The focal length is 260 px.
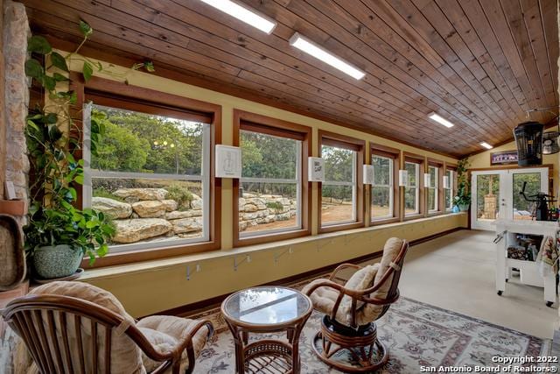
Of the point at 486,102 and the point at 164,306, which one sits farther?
the point at 486,102

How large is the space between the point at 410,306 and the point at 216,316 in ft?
7.25

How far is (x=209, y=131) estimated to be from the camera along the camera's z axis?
3.08m

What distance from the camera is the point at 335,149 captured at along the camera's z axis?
4.77 metres

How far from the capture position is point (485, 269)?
450 centimetres

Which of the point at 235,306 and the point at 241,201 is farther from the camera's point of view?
the point at 241,201

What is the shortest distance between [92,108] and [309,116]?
275 centimetres

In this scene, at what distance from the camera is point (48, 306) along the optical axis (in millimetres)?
962

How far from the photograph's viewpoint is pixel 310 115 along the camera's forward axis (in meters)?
4.04

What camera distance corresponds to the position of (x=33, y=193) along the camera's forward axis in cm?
197

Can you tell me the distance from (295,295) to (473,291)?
2973 mm

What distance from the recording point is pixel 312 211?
4.12 meters

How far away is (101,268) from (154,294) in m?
0.52

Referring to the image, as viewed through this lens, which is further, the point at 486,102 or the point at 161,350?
the point at 486,102

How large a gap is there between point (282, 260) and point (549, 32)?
421cm

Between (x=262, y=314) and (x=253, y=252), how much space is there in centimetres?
143

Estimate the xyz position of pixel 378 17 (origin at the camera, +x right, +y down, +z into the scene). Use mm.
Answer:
(898, -1541, 2377)

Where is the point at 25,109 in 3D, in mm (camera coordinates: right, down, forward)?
(-1734, -531, 1777)

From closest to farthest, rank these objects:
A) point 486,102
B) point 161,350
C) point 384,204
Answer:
point 161,350 < point 486,102 < point 384,204

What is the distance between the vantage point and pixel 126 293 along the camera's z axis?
2303mm

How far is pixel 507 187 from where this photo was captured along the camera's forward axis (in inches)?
316

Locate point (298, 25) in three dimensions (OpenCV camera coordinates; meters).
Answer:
(0.17, -1.44, 2.33)

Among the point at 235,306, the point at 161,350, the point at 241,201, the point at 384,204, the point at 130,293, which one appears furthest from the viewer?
the point at 384,204
